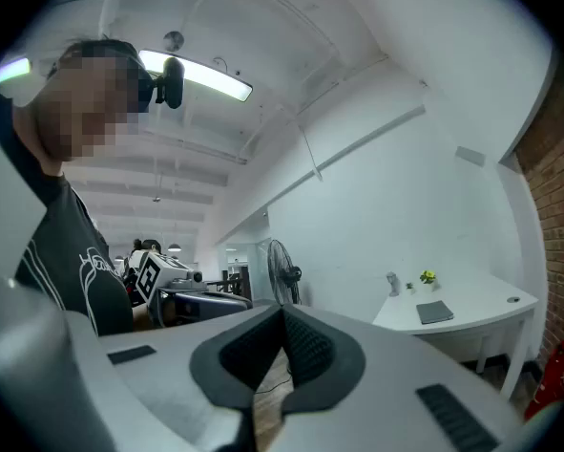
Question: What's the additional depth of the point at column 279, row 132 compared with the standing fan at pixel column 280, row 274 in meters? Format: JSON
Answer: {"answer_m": 0.73}

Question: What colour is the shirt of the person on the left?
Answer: Mostly black

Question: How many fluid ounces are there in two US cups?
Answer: 16 fluid ounces

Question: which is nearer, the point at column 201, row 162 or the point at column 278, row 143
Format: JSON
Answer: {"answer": "point at column 278, row 143"}

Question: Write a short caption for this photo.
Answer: A wrist camera's view of a gripper over a pale table, with a person at the left and a white-walled workspace behind.

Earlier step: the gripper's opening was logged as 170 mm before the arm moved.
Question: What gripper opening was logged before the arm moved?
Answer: The logged gripper opening was 170 mm.

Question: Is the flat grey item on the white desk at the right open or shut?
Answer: It looks shut and is lying flat on the desk.

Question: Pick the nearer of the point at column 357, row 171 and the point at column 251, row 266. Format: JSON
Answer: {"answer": "point at column 357, row 171"}

